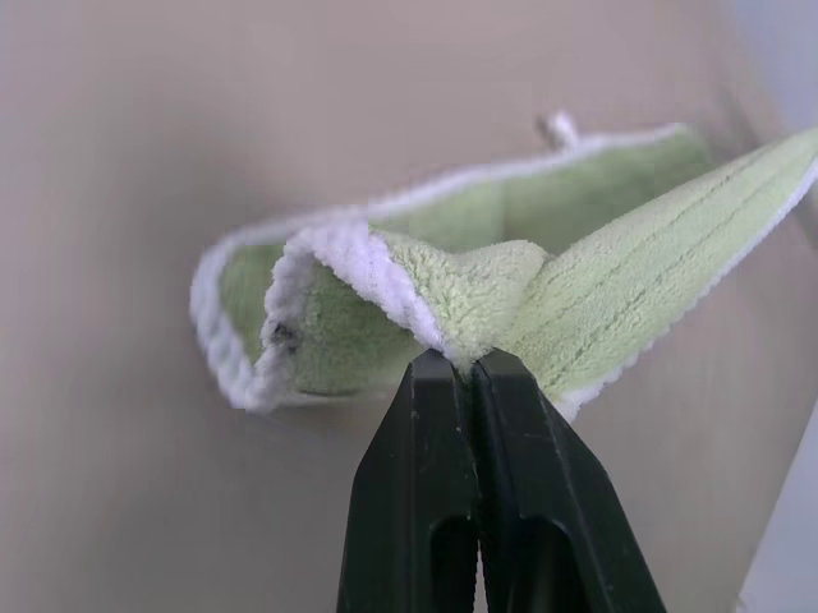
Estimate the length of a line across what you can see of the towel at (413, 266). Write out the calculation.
Physical size ~ 15.5 cm
Endpoints: (200, 261), (724, 274)
Apparent size = sqrt((724 - 200)**2 + (274 - 261)**2) = 524 px
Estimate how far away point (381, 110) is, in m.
0.204
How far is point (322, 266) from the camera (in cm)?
9.7
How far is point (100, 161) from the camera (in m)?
0.140
